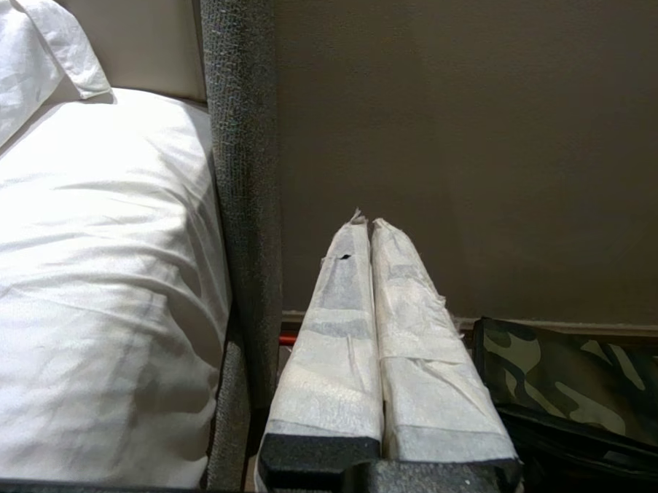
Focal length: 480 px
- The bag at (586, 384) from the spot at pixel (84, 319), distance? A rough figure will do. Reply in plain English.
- Measured in 3D, the distance from the bag at (586, 384) to the spot at pixel (84, 319) is 29 inches.
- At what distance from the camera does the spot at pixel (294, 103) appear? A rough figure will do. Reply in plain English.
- In this image, the depth of the spot at pixel (294, 103) is roughly 29 inches.
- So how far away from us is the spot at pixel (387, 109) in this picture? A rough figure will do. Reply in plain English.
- As far as I can tell, the spot at pixel (387, 109) is 29 inches from the camera.
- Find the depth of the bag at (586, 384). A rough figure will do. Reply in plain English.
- Measured from the camera, the bag at (586, 384) is 29 inches away.
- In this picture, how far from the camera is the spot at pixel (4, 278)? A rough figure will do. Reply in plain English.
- The camera sees the spot at pixel (4, 278) at a depth of 11 inches.
